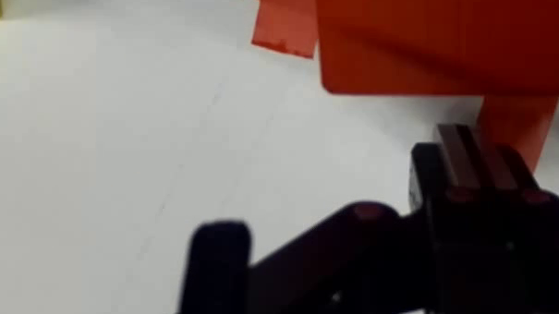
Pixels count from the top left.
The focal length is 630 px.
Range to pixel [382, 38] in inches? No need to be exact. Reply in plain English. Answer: About 5 in from the camera.
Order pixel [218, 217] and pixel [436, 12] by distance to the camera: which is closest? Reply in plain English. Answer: Pretty sure it's pixel [436, 12].
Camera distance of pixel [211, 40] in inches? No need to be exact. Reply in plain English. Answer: 7 in from the camera.
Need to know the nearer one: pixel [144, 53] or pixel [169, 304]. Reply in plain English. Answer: Pixel [144, 53] is nearer.
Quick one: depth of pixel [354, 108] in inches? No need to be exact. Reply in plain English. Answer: The camera is 7 in from pixel [354, 108].
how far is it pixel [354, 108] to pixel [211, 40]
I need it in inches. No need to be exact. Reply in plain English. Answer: I'd say 2 in.
